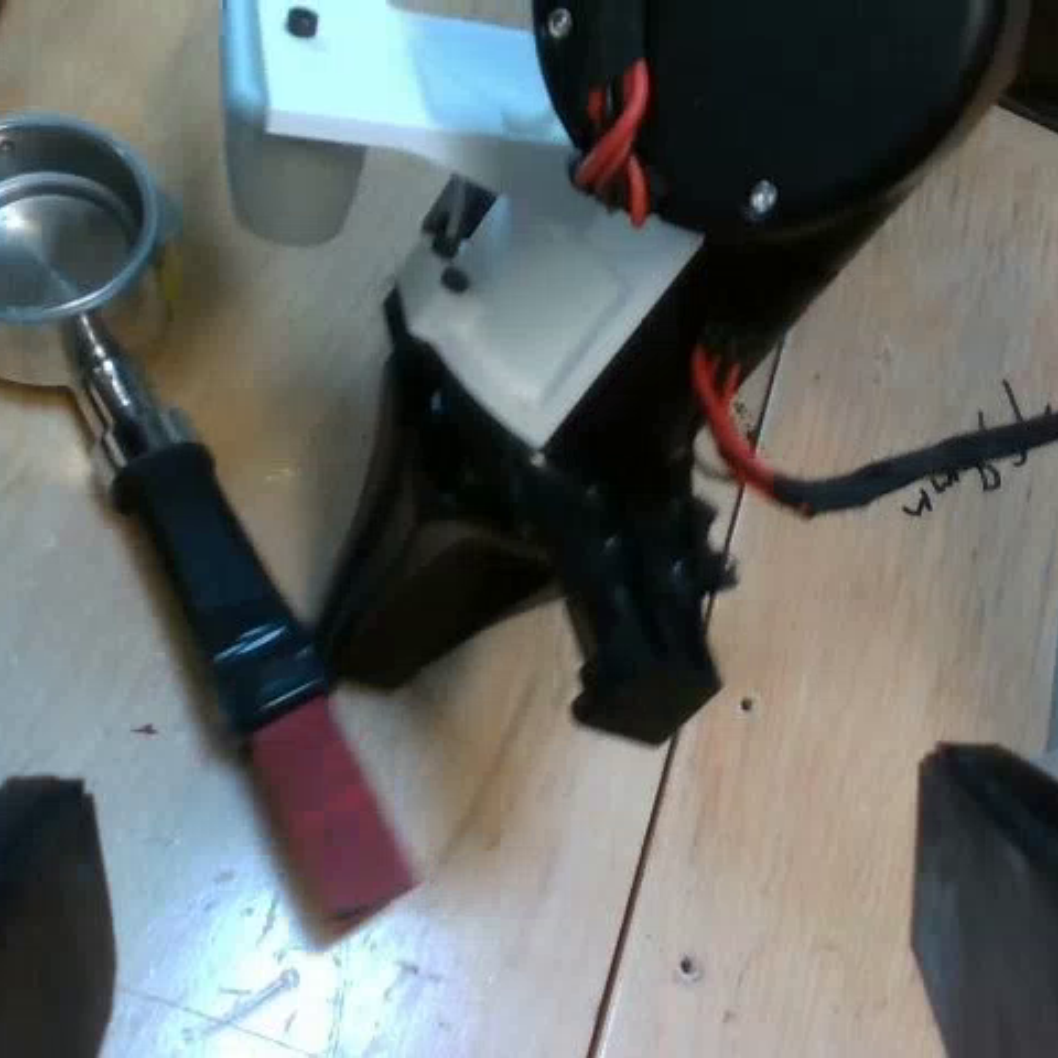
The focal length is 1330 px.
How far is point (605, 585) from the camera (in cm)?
23.3
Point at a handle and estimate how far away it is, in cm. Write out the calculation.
Location: (267, 666)
Endpoints: (151, 452), (285, 710)
Size in the image = √((285 - 151)² + (710 - 452)²) = 291 px
True size ≈ 7.0 cm
Distance from the camera = focal length × true size / size in the image = 1330 × 7.0 / 291 = 32.0 cm
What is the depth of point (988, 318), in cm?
43.2
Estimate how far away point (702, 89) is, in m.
0.186
